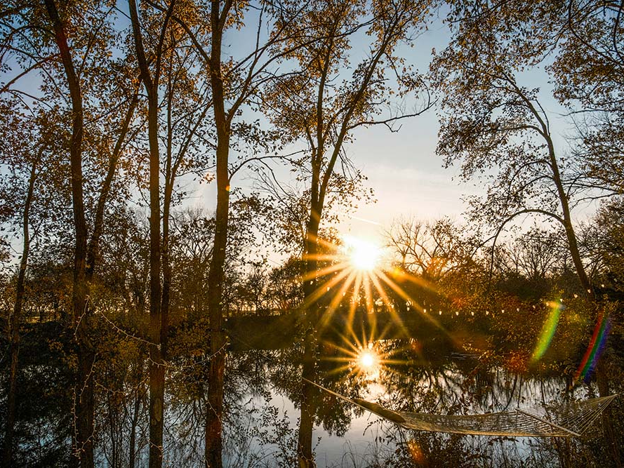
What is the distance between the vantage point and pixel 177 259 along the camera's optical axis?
1428cm

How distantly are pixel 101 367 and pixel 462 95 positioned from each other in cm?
1090

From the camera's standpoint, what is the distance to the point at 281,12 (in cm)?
732

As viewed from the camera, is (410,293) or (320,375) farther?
(410,293)

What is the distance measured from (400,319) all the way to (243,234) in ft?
67.5

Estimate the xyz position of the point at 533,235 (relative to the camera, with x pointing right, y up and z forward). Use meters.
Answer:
(5.40, -0.04, 10.88)

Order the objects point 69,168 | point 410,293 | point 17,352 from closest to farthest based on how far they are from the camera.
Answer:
point 69,168 → point 17,352 → point 410,293

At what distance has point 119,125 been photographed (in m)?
10.2

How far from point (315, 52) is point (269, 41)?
6.90 feet

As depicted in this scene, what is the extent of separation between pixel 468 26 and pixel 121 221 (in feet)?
32.1

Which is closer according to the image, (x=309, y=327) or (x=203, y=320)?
(x=309, y=327)

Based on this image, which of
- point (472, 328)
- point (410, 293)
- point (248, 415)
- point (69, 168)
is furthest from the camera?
point (410, 293)

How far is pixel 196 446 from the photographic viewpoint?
40.3 ft

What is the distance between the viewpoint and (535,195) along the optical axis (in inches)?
445

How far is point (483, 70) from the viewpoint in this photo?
8.82m

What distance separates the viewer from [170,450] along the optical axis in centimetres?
1217

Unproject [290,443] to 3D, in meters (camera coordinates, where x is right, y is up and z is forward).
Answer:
(-0.51, -5.06, 10.57)

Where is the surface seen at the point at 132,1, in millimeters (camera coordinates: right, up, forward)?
(-3012, 3903, 7255)

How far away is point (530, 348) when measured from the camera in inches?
483

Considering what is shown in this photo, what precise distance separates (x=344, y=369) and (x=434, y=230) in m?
13.8

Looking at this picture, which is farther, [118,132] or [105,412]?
[105,412]

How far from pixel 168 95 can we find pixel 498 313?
33.3 feet

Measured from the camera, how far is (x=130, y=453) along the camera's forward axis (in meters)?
10.3
